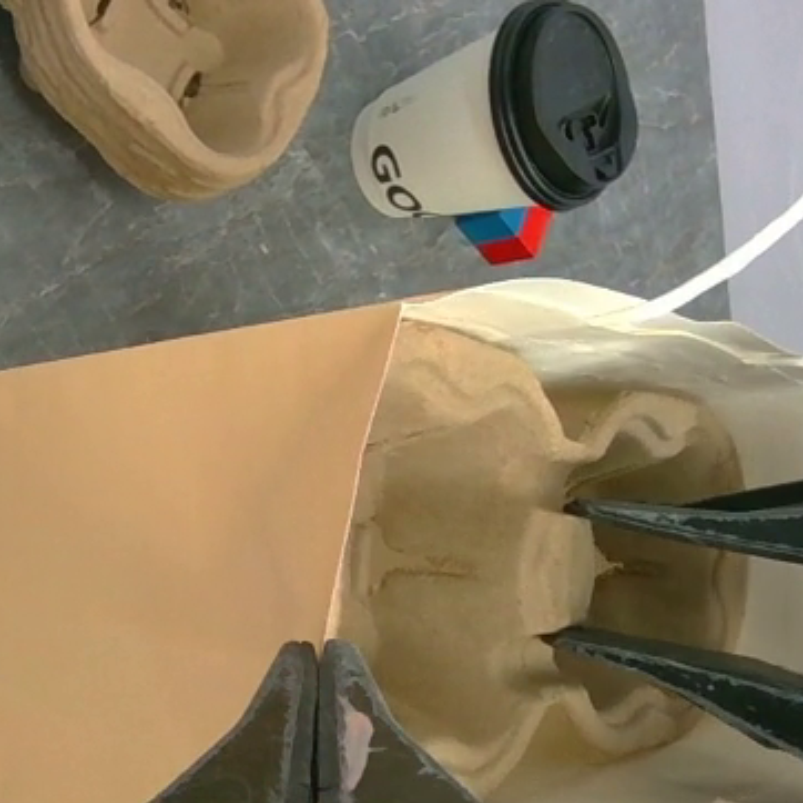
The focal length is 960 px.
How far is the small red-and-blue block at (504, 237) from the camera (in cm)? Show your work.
Physical size ~ 4.3 cm
Endpoints: (471, 242), (546, 231)
Size in the image = sqrt((546 - 471)**2 + (242 - 231)**2) = 76 px
Distance = focal length * physical size / size in the image = 960 * 4.3 / 76 = 54.3 cm
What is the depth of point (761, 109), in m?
0.744
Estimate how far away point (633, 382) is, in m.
0.243
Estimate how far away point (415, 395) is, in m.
0.201
